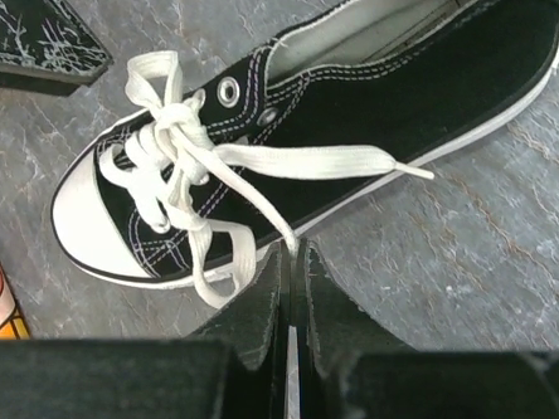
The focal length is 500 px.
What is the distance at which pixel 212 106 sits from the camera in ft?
0.558

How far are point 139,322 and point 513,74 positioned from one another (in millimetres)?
246

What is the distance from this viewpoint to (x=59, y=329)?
1.125 feet

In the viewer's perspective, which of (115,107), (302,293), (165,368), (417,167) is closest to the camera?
(165,368)

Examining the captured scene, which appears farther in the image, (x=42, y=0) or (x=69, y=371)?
(x=42, y=0)

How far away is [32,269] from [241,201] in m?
0.208

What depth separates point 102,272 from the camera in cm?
26.0

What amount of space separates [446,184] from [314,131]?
6.2 centimetres

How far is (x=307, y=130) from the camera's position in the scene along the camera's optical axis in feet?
0.625

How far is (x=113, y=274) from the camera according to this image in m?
0.257

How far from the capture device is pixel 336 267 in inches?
9.24

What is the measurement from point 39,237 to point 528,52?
313mm

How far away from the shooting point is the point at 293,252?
137mm

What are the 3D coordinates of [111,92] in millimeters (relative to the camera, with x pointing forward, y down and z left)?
(289, -68, 98)

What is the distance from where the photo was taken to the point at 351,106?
0.179 metres

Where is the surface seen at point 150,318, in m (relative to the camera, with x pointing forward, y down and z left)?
(0.299, 0.065, 0.076)

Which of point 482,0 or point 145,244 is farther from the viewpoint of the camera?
point 145,244

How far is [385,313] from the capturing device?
226 mm

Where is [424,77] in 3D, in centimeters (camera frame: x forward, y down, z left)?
(16.2, -4.4, -4.9)

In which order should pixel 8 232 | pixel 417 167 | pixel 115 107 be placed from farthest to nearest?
pixel 8 232, pixel 115 107, pixel 417 167

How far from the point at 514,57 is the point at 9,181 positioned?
1.074ft

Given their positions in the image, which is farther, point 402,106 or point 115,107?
point 115,107
